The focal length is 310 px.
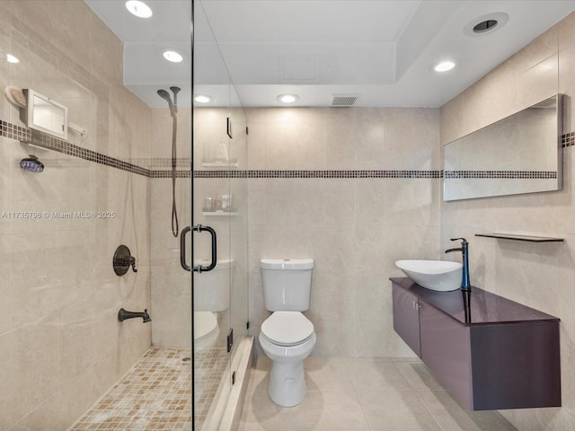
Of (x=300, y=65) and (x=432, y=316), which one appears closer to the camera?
(x=432, y=316)

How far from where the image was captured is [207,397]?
138cm

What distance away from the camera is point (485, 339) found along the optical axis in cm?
144

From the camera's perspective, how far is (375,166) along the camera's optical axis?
2549 millimetres

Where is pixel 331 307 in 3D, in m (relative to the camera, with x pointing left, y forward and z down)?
(-0.36, 2.56, 0.77)

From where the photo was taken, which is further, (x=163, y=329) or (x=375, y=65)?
(x=375, y=65)

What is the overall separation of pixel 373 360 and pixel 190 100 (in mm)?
2374

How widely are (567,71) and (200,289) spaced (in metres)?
1.91

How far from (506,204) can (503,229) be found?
149 millimetres

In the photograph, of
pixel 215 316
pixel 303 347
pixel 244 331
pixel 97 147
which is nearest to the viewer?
pixel 97 147

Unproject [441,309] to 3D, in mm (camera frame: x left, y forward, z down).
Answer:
(-838, 1666, 511)

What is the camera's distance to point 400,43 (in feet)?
6.65

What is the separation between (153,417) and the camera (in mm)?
1213

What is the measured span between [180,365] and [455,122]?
2432 mm

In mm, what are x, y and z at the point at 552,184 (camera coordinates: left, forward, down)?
(-1275, 1477, -149)

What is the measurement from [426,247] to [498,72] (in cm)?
133

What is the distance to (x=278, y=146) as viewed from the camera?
2.55m

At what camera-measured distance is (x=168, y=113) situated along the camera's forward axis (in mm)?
1225

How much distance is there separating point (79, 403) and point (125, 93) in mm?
1234

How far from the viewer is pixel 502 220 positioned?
5.99 feet

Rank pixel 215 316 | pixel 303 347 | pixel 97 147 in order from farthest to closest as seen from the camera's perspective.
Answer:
pixel 303 347 > pixel 215 316 > pixel 97 147

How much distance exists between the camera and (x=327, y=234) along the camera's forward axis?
255 cm

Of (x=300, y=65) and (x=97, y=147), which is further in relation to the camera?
(x=300, y=65)
